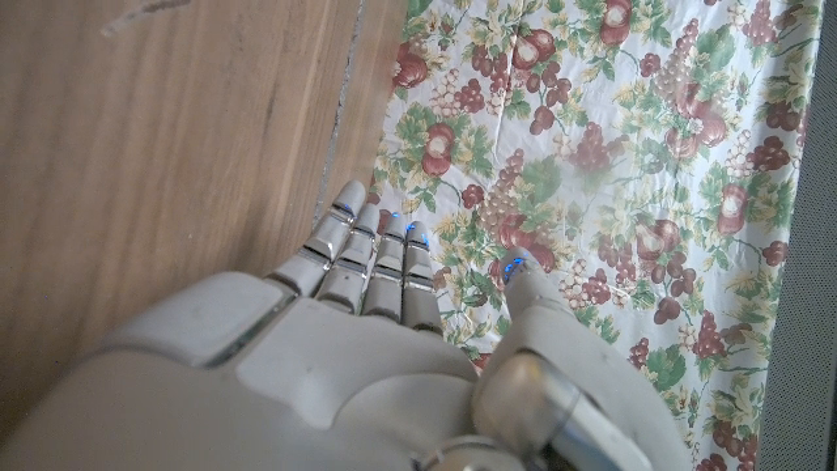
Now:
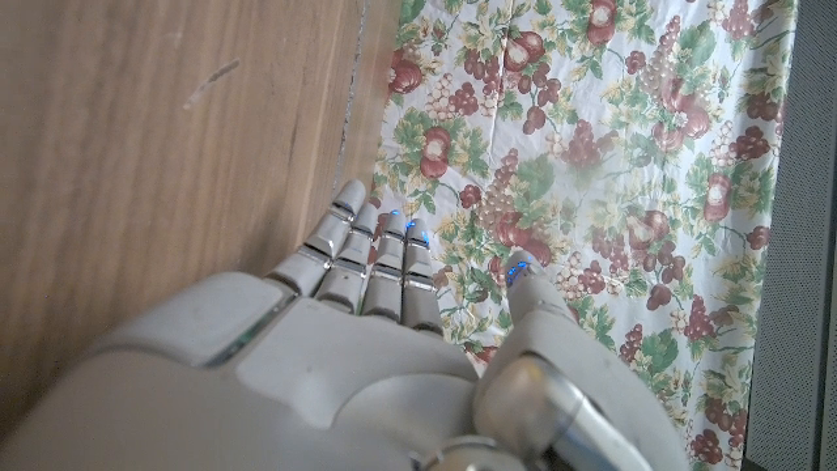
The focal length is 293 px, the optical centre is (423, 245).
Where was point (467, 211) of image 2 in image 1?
[469, 211]
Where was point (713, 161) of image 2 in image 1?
[729, 171]
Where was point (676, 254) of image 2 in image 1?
[687, 266]
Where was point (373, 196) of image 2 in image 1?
[372, 192]
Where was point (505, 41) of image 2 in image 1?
[515, 38]
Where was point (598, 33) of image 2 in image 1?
[611, 33]
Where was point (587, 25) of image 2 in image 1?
[601, 25]
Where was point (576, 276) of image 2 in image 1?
[580, 284]
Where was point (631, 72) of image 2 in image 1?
[644, 75]
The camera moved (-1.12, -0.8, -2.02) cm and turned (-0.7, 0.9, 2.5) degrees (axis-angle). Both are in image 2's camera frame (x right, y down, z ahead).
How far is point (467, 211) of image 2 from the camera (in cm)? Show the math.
Same point in image 1: (469, 211)
Lens distortion: small
Without the rotation = (469, 211) rotated by (0.7, -0.9, -2.5) degrees = (463, 206)
Shift in y = 206 - 211 = -5 px, too small to triangulate
Depth by eye ≈ 58.1 cm
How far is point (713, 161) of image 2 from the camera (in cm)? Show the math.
Same point in image 1: (729, 171)
Lens distortion: small
Without the rotation = (729, 171) rotated by (0.7, -0.9, -2.5) degrees = (717, 155)
Shift in y = 155 - 161 = -6 px, too small to triangulate
Depth by eye ≈ 60.7 cm
